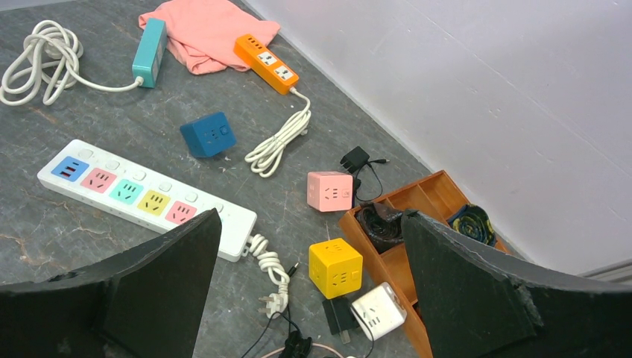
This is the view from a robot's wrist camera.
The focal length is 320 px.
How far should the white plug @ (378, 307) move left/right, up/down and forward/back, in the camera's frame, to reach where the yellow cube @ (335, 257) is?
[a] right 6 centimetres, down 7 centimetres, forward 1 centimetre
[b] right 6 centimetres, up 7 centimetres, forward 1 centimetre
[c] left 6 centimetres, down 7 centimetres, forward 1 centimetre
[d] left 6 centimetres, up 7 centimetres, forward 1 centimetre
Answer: [d] left 6 centimetres, up 7 centimetres, forward 1 centimetre
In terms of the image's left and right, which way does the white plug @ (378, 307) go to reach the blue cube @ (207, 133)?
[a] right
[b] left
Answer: [b] left
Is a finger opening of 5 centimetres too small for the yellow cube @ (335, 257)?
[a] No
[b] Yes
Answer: [b] Yes
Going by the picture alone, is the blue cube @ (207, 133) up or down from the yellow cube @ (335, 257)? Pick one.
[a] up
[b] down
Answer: [a] up
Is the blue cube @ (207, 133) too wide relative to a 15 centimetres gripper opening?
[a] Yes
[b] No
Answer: [b] No
